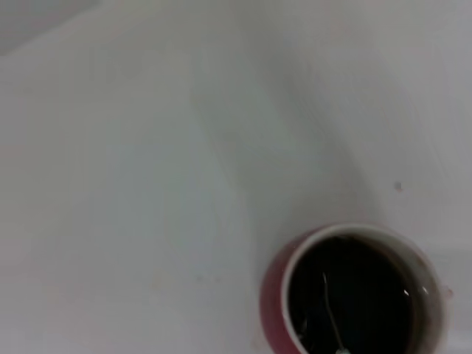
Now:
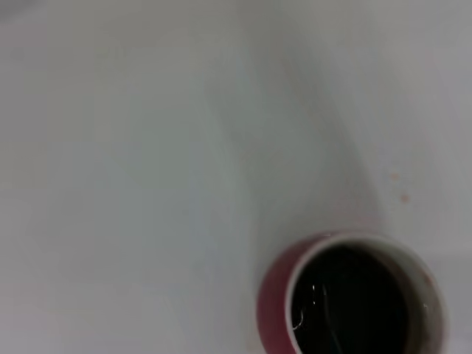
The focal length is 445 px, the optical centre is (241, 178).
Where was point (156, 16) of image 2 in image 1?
[137, 35]
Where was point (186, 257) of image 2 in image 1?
[186, 266]
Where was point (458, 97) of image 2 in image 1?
[443, 82]
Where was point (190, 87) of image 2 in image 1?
[176, 99]
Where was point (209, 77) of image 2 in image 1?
[193, 88]
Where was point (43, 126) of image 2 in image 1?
[37, 152]
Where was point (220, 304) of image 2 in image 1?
[224, 309]
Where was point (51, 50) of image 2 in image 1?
[38, 78]
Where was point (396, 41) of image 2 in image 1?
[375, 34]
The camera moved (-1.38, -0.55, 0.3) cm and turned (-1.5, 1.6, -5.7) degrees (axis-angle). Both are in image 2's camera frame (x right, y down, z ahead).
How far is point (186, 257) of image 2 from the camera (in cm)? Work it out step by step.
Match in image 1: (186, 266)
Lens distortion: small
Corrected for the turn = (186, 266) rotated by (1.5, -1.6, 5.7) degrees = (166, 248)
Disparity in x = 166 - 186 = -20 px
Pixels from centre = 166 - 241 = -75 px
Depth = (focal length * move right - pixels from centre * move ahead) / disparity = (445 * (-1.38) - (-75) * 0.3) / (-20) = (-614.1 - (-22.5)) / (-20) = -591.6 / (-20) = 29.6 cm
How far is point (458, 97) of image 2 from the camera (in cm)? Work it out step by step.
Match in image 1: (443, 82)
Lens distortion: small
Corrected for the turn = (443, 82) rotated by (1.5, -1.6, 5.7) degrees = (438, 91)
Disparity in x = 438 - 458 = -20 px
Pixels from centre = 438 - 241 = 197 px
Depth = (focal length * move right - pixels from centre * move ahead) / disparity = (445 * (-1.38) - 197 * 0.3) / (-20) = (-614.1 - 59.1) / (-20) = -673.2 / (-20) = 33.7 cm
